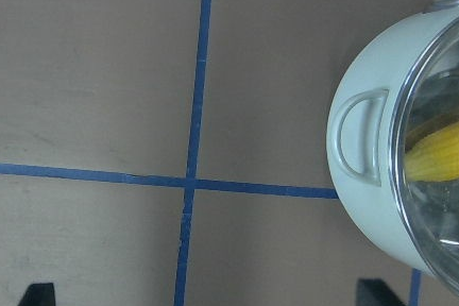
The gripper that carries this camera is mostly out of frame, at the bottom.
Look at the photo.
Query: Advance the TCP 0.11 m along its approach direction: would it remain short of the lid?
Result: yes
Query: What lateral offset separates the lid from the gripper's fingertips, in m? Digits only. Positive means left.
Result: -0.223
